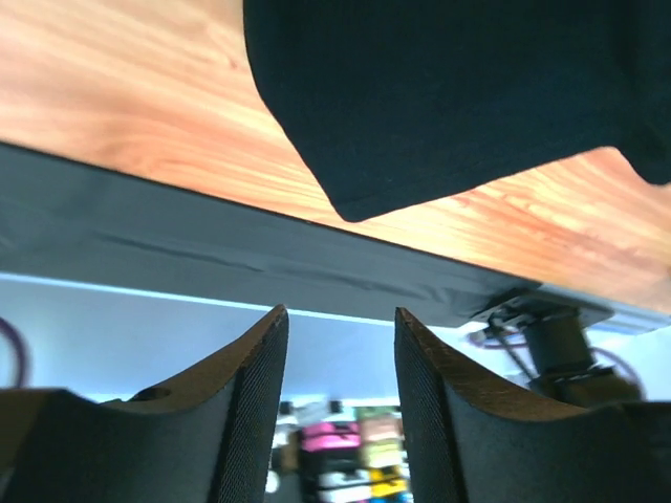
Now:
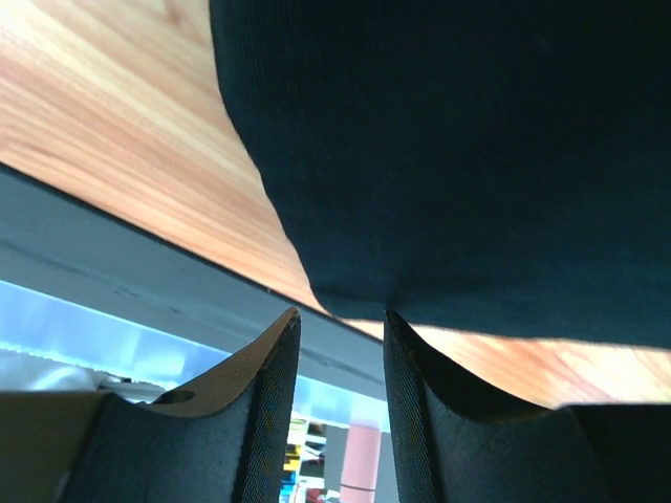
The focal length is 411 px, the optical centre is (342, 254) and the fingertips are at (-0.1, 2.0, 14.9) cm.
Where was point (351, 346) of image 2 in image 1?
[388, 261]
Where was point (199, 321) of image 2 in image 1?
[269, 276]
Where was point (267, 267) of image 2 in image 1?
[309, 202]
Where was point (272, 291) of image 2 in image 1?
[310, 222]
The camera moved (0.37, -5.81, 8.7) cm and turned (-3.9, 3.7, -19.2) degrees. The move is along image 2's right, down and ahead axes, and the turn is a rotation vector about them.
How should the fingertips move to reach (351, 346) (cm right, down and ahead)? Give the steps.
In image 1: (388, 261)
Lens distortion: small
Corrected for the turn = (388, 261) rotated by (3.9, -3.7, 19.2) degrees = (362, 244)
Shift in y = 244 - 346 = -102 px
Pixels from centre = 244 - 254 = -10 px
Depth = (focal length · move down - pixels from centre · move ahead) / shift = (411 · (-5.81) - (-10) · 8.7) / (-102) = (-2387.91 - (-87)) / (-102) = -2300.91 / (-102) = 22.6 cm
Right of the camera = (x - centre x) · depth / focal length = (351 - 342) · 22.6 / 411 = 0.5 cm
Down from the camera = (y - centre y) · depth / focal length = (346 - 254) · 22.6 / 411 = 5.1 cm
Offset = (right, down, depth) - fingertips = (0.5, 5.1, 22.6) - (-0.1, 2.0, 14.9) = (0.6, 3.1, 7.7) cm
Is that point where the fingertips would close? no
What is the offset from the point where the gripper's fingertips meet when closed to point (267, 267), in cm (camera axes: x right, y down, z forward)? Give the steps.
In image 1: (309, 202)
Lens distortion: small
Corrected for the turn = (309, 202) rotated by (3.9, -3.7, 19.2) degrees = (306, 161)
Shift in y = 161 - 267 = -106 px
Pixels from centre = 161 - 254 = -93 px
Depth = (focal length · move down - pixels from centre · move ahead) / shift = (411 · (-5.81) - (-93) · 8.7) / (-106) = (-2387.91 - (-809.1)) / (-106) = -1578.81 / (-106) = 14.9 cm
Right of the camera = (x - centre x) · depth / focal length = (267 - 342) · 14.9 / 411 = -2.7 cm
Down from the camera = (y - centre y) · depth / focal length = (267 - 254) · 14.9 / 411 = 0.5 cm
Offset = (right, down, depth) - fingertips = (-2.7, 0.5, 14.9) - (-0.1, 2.0, 14.9) = (-2.6, -1.5, 0.0) cm
Is that point where the fingertips would close? maybe
